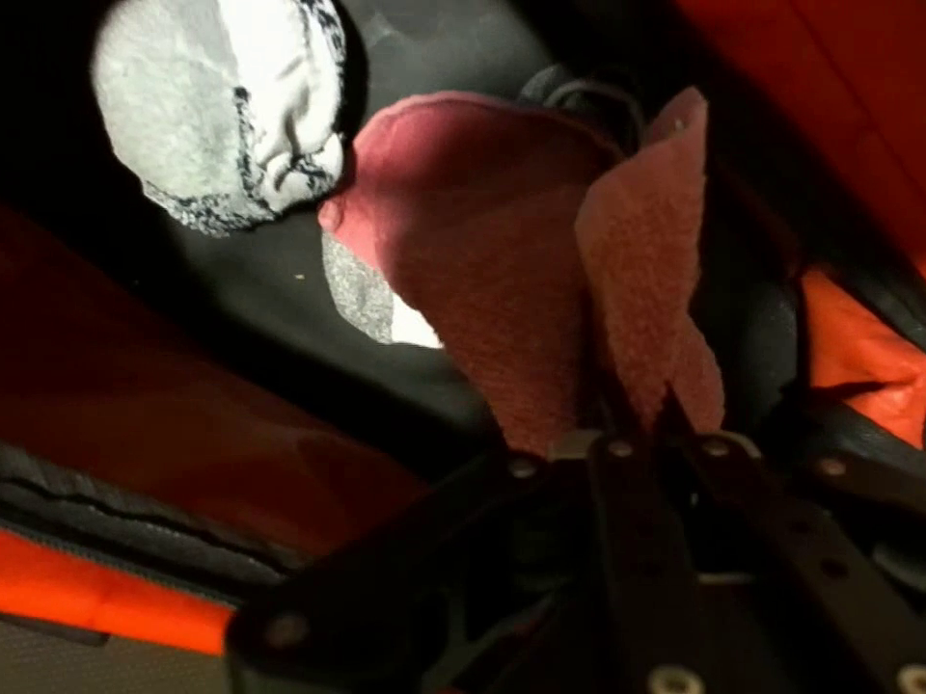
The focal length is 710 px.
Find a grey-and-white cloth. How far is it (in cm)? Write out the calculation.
Location: (217, 70)
Edges: (103, 118), (336, 118)
Apparent size = 336 − 103 = 233 px
Physical size ≈ 7.8 cm
Distance = focal length × physical size ÷ apparent size = 710 × 7.8 ÷ 233 = 23.8 cm
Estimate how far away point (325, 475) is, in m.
0.247
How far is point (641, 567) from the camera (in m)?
0.089
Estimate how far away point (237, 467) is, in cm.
21.3
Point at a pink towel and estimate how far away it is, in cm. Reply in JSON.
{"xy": [457, 179], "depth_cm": 24.8}
